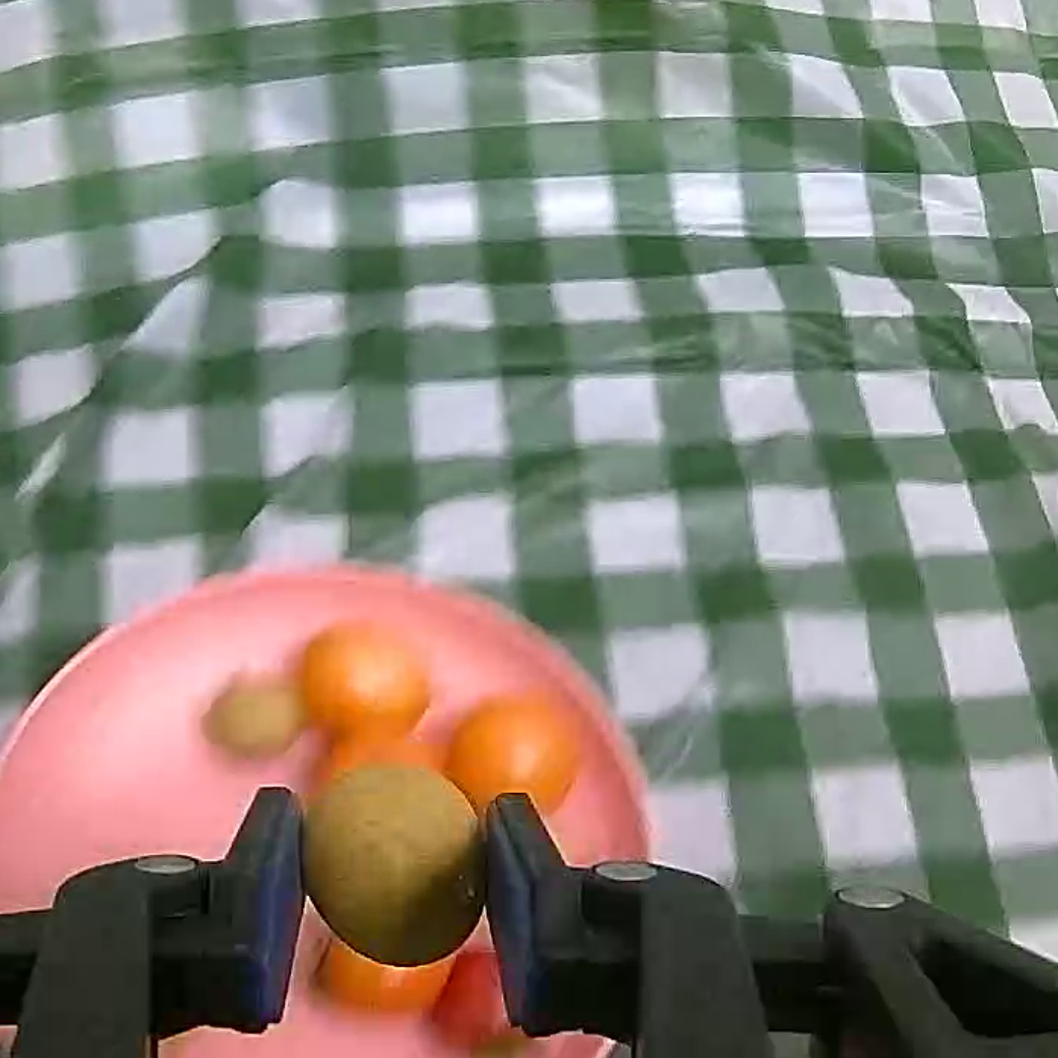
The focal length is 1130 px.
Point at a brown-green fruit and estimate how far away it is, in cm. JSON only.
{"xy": [391, 834], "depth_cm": 12.6}
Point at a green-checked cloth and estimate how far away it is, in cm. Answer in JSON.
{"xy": [904, 137], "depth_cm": 46.6}
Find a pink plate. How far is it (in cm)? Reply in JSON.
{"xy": [105, 766], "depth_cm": 33.7}
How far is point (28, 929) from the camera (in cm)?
9.6
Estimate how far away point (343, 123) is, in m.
0.488
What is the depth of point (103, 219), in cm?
46.7
